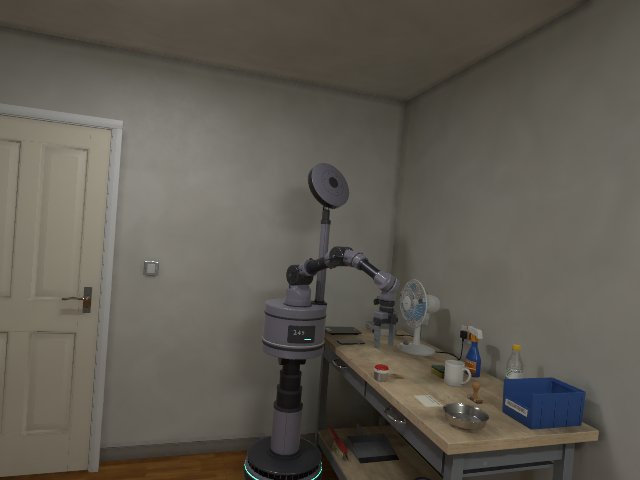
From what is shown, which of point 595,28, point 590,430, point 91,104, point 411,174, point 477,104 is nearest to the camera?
point 590,430

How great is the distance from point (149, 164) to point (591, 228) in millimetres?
2339

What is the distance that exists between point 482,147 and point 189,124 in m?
1.748

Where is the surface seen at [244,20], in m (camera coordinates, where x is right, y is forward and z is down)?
(-0.368, 2.053, -1.071)

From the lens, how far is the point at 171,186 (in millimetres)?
2630

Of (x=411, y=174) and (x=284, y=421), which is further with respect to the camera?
(x=411, y=174)

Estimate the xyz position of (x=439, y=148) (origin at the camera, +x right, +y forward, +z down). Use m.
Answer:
(0.742, 2.611, -0.568)

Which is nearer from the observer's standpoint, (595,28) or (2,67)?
(595,28)

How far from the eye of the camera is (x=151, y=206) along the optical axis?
2600mm

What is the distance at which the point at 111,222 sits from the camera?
242.7 cm

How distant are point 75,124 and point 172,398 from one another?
174.6 cm

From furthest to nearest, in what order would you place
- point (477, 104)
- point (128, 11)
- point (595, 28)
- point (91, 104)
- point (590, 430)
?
point (91, 104), point (477, 104), point (128, 11), point (595, 28), point (590, 430)

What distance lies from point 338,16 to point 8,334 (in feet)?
7.890

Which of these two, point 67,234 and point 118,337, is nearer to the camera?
point 67,234

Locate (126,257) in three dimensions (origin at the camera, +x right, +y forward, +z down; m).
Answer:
(-1.182, 2.570, 0.107)

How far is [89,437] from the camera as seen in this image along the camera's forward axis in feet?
8.051

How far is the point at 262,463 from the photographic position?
7.224ft

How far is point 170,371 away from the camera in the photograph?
2674 millimetres

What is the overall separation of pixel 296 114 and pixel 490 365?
6.352 ft

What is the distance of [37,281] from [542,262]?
2.593 metres

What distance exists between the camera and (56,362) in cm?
239.1

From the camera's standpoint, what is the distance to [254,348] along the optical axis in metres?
2.827

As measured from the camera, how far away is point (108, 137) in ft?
7.935
